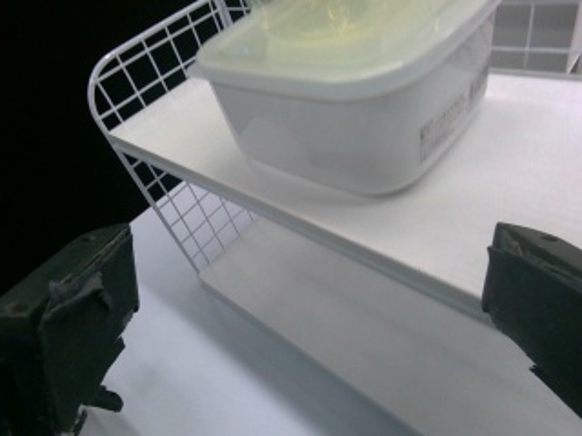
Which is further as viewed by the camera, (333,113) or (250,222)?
(250,222)

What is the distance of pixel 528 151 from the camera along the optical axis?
0.18 metres

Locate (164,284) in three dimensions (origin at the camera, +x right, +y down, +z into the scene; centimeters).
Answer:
(-15.1, 7.9, 46.5)

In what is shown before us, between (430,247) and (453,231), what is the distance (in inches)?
0.48

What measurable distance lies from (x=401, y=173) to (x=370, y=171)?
0.044 feet

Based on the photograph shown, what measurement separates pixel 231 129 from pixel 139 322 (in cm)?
30.9

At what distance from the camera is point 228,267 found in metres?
0.44

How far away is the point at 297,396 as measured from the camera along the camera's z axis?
0.33 meters

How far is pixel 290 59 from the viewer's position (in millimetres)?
163

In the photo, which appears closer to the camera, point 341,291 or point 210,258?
point 341,291

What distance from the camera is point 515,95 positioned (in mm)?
213

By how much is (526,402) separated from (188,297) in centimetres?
32.6

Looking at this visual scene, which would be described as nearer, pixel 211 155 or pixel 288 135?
pixel 288 135

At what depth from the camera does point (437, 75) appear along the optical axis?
5.87 inches

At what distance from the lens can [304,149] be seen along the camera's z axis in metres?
0.18

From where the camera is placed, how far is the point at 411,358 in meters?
0.31

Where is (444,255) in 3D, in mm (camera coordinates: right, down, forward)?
(58, 14, 152)

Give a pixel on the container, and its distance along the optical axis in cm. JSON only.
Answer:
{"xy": [346, 89], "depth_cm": 13.9}
